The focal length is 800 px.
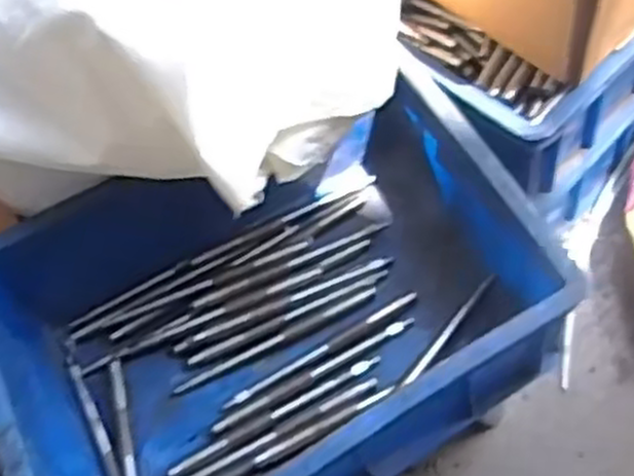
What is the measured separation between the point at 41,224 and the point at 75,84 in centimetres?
18.2

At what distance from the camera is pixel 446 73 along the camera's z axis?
0.69 m

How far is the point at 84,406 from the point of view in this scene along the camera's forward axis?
0.74 meters

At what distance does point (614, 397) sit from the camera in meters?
0.81

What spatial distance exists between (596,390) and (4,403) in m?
0.54

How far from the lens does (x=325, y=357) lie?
28.60 inches

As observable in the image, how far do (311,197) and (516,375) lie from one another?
0.28 meters

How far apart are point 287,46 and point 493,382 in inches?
11.76

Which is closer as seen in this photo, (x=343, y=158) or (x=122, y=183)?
(x=122, y=183)

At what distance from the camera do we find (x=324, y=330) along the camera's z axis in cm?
73.9

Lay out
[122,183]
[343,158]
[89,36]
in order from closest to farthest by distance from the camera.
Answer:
1. [89,36]
2. [122,183]
3. [343,158]

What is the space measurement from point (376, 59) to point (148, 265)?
0.31m

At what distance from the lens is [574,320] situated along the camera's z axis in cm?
84.9

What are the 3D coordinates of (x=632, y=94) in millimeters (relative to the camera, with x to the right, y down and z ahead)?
(326, -148, 781)

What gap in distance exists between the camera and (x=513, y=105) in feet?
2.19

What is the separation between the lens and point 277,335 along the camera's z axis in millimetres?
741

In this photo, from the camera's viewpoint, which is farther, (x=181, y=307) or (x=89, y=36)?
(x=181, y=307)

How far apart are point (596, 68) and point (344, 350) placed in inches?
12.99

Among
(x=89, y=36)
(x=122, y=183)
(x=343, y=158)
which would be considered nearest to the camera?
(x=89, y=36)

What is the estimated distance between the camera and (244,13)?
551 mm

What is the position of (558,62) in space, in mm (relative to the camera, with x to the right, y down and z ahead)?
(199, -144, 629)

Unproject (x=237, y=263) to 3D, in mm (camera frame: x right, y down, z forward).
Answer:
(-70, 21, 774)

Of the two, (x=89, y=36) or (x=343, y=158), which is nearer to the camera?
(x=89, y=36)
